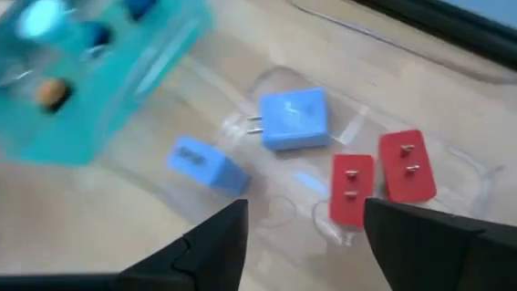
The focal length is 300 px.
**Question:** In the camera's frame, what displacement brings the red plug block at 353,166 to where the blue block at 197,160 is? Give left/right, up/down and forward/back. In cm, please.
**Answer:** left: 11.2 cm; up: 0.4 cm; forward: 3.2 cm

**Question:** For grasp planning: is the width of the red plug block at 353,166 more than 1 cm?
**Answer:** yes

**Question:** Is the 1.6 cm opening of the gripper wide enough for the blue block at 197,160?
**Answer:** no

